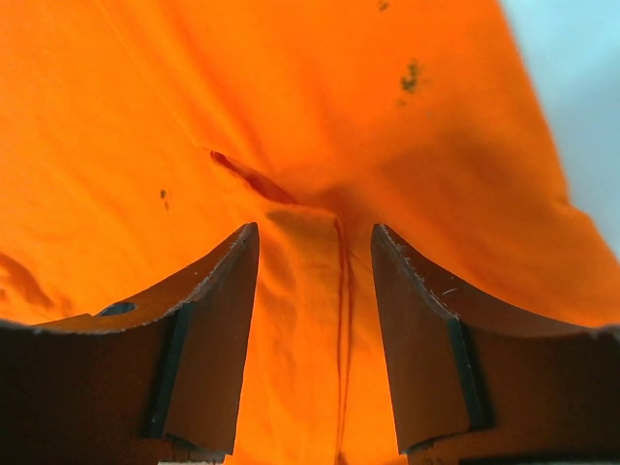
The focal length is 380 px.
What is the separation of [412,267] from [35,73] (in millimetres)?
207

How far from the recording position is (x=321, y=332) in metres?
0.184

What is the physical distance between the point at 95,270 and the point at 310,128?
15.3 centimetres

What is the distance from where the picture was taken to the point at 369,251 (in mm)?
168

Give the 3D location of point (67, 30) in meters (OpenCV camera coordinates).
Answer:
(-0.119, -0.098, 0.184)

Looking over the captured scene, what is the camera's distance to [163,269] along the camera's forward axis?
204 millimetres

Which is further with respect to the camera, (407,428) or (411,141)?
(411,141)

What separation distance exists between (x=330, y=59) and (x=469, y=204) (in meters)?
0.078

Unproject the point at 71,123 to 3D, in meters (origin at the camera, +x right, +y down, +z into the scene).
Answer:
(-0.123, -0.057, 0.194)

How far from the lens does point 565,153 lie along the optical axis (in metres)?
0.138

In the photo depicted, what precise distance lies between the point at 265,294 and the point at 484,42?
135 millimetres

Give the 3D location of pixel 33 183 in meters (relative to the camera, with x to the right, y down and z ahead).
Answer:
(-0.153, -0.029, 0.210)

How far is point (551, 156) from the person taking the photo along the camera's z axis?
0.455ft

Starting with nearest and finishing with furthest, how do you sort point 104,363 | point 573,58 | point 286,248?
point 104,363
point 573,58
point 286,248

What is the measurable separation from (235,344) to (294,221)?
0.232 feet

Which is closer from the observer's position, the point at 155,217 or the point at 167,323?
the point at 167,323

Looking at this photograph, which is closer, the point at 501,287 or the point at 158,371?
the point at 158,371

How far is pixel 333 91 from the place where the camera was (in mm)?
154

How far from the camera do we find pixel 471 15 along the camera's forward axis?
0.135m

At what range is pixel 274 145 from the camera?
165mm

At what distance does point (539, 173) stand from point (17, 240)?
0.268m

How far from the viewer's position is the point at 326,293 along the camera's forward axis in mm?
179

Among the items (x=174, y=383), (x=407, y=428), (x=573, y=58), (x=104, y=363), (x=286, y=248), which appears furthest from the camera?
(x=286, y=248)
